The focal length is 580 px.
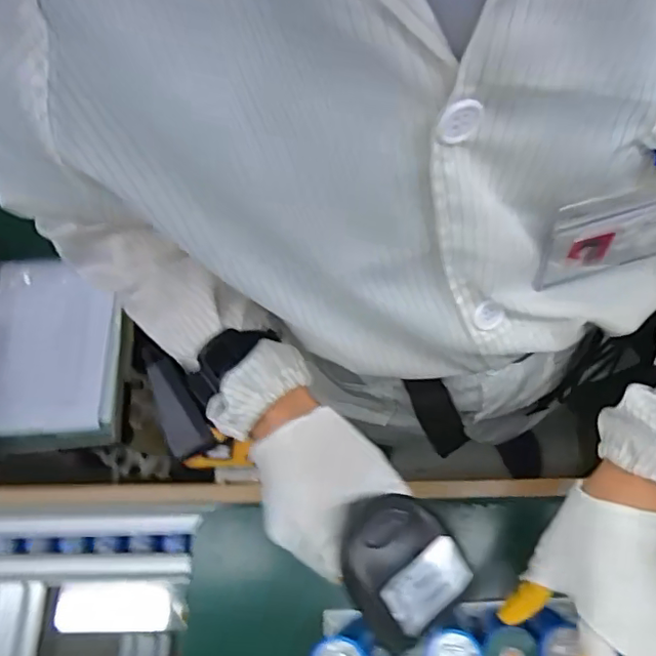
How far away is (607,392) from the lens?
0.995 m

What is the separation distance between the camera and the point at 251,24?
21.1 cm

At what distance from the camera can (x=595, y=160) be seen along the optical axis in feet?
0.754

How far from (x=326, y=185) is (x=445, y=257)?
6.6 cm

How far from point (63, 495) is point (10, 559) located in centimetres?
7.1

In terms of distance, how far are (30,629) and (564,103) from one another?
0.739 m

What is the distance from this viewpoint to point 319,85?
220mm

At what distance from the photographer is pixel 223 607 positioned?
570 millimetres

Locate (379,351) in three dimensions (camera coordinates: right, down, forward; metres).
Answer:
(0.035, 0.015, 0.355)

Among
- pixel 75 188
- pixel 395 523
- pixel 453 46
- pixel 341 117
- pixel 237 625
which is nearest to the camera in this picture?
pixel 453 46

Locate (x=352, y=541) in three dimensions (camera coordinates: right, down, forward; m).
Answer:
(0.016, 0.119, 0.317)

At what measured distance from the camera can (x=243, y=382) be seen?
0.379 metres

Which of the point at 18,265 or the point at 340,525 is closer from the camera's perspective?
the point at 340,525

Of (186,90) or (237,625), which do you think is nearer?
(186,90)

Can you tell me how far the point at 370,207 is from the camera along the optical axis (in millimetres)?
260

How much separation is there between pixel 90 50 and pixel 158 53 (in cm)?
3.0

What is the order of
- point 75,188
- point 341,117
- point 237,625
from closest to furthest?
point 341,117
point 75,188
point 237,625

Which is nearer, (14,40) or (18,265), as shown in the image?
(14,40)

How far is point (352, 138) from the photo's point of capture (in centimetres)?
23.4

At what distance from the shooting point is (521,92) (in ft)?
0.673

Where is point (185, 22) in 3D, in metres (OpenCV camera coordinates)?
(-0.047, -0.108, 0.223)

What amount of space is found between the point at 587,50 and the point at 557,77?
0.042 ft

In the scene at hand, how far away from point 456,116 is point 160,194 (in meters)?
0.146
